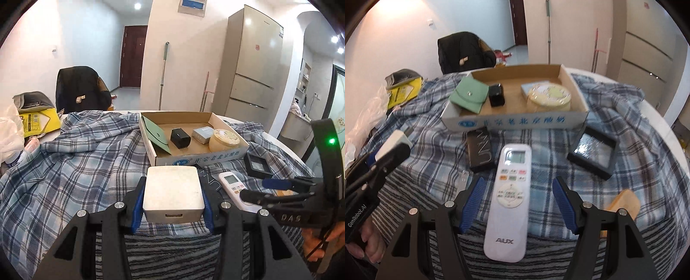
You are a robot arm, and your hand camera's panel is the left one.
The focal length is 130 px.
How wide is the black cube near 180,138, for grasping purposes?
0.038m
How long is the black cube near 180,138 in actual size?
0.053m
I want to know how far the black cube near 180,138 is from the camera.
0.287m
